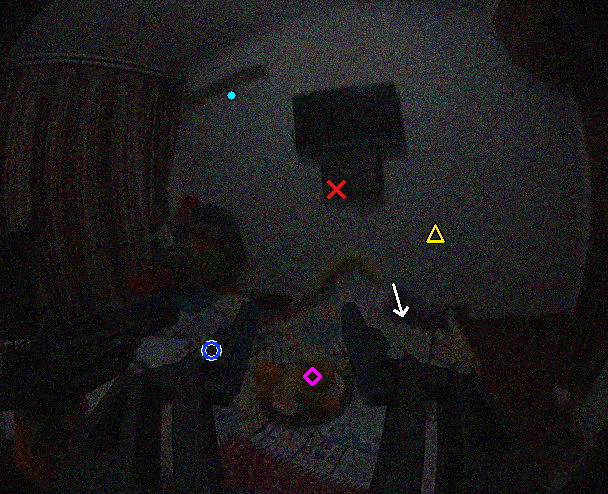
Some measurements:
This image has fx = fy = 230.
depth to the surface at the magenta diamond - 0.366 m
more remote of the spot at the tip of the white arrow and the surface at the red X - The surface at the red X
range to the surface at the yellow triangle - 1.344 m
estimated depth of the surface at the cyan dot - 1.652 m
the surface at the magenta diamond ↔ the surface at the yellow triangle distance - 1.352 m
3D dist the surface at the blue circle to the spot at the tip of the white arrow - 0.721 m
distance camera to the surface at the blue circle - 0.078 m
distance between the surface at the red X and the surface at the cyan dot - 1.272 m
